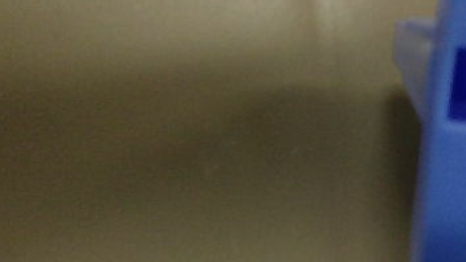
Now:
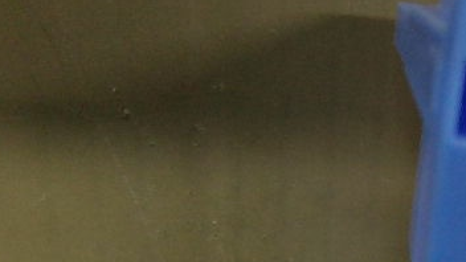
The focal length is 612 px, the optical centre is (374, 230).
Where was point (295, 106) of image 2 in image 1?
out of view
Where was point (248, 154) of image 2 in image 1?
out of view
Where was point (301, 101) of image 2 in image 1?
out of view
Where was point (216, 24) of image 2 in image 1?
out of view
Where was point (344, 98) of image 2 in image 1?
out of view
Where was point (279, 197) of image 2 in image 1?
out of view
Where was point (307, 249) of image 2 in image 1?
out of view
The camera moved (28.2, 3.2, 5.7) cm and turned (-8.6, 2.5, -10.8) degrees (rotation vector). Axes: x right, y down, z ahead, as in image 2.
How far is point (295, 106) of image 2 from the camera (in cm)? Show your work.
Same point in image 1: out of view, so can't triangulate
Estimated depth ≈ 24.8 cm
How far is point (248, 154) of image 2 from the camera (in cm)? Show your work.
Same point in image 1: out of view, so can't triangulate
Estimated depth ≈ 25.4 cm
